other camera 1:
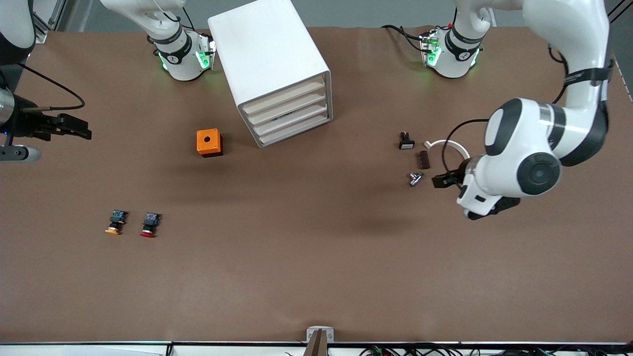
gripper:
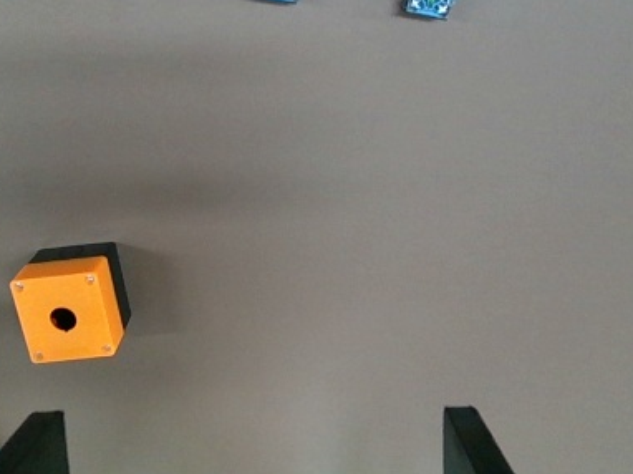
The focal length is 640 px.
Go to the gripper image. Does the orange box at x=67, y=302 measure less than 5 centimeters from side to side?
No

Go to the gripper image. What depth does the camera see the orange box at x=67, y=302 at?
51.6 centimeters

